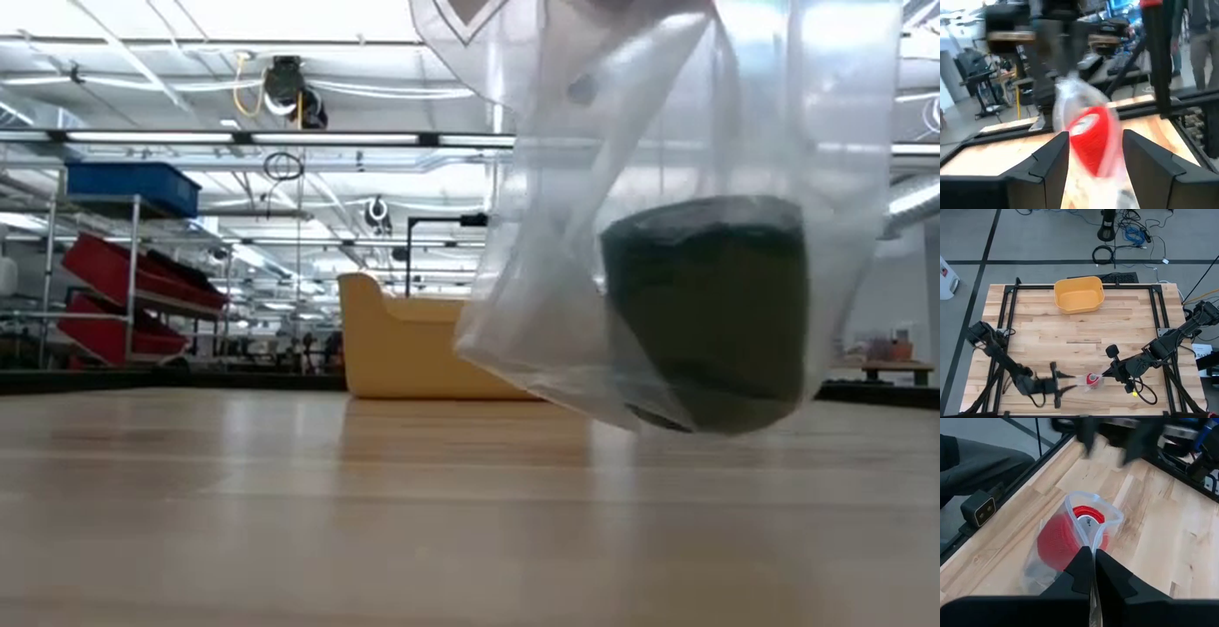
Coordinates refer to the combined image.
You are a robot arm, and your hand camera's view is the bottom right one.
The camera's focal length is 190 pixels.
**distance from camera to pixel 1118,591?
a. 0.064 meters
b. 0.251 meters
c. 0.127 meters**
a

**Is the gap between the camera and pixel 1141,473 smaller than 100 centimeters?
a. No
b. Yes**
b

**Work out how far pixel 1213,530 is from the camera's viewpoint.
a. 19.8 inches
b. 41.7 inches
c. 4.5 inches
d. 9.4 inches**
a

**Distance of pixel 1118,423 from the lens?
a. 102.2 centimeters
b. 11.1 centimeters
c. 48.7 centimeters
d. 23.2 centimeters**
d

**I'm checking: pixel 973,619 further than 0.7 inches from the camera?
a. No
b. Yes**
b

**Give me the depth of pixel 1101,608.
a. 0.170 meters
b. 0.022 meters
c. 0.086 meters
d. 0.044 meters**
c

